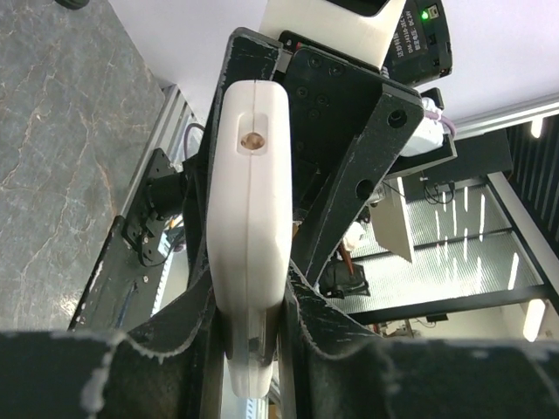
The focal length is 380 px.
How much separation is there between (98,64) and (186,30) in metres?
0.221

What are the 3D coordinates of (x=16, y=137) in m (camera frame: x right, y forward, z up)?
(-0.268, 0.364, 0.074)

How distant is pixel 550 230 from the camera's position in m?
3.964

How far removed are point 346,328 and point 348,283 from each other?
428.3cm

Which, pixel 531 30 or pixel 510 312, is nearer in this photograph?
pixel 531 30

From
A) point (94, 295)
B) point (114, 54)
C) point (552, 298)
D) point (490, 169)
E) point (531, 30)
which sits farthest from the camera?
point (552, 298)

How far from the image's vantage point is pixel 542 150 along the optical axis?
3.849 meters

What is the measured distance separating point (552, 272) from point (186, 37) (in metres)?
4.376

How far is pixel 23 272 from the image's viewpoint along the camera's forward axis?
0.340 metres

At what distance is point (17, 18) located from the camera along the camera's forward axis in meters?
0.401

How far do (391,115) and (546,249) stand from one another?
4.713 meters

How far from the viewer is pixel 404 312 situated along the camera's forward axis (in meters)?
4.260

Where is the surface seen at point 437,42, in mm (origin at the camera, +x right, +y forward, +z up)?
(92, 224, 98)

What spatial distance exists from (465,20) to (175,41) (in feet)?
1.747

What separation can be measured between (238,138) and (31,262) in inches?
14.28

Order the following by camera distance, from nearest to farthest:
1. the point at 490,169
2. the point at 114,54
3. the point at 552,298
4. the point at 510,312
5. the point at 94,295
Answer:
the point at 94,295 < the point at 114,54 < the point at 490,169 < the point at 552,298 < the point at 510,312

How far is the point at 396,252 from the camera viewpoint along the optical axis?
118.7cm

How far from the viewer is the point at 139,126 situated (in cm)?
60.1

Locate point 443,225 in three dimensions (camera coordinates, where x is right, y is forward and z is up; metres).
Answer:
(2.021, 4.779, -0.201)

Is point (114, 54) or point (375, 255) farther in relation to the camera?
point (375, 255)

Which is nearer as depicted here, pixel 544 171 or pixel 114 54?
pixel 114 54

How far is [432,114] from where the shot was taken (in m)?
0.465

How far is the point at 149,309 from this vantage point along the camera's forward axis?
20.08 inches
